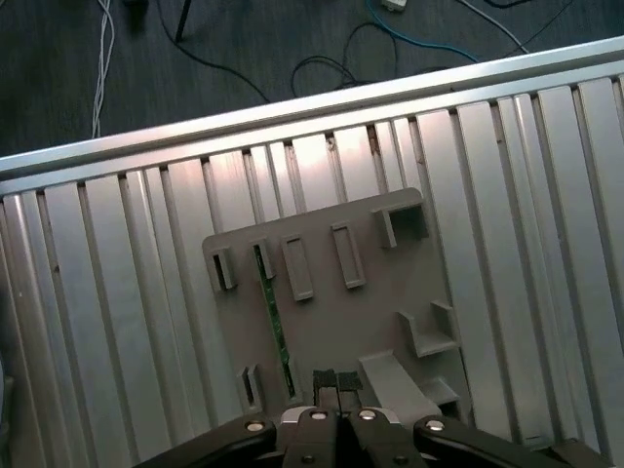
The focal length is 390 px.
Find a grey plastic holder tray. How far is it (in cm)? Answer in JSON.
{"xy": [354, 273], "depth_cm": 34.6}
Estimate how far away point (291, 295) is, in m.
0.354
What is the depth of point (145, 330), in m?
0.360
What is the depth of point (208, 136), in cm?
37.0
